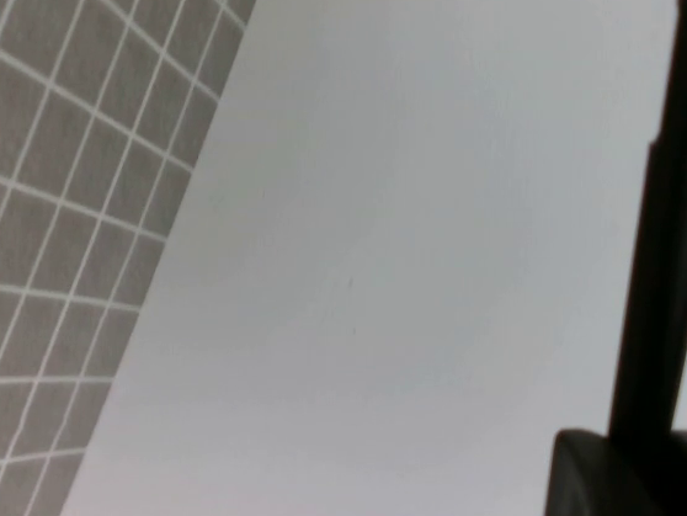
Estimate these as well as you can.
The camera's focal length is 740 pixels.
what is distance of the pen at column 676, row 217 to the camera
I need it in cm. approximately 7.1 centimeters
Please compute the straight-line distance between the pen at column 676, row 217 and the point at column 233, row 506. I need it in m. approximately 0.532 meters
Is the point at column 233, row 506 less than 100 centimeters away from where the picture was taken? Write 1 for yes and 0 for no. 1
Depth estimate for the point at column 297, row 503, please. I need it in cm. approximately 54.5 centimeters
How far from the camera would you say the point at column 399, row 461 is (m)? approximately 0.533 meters
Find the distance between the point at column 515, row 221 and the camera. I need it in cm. approximately 54.4 centimeters
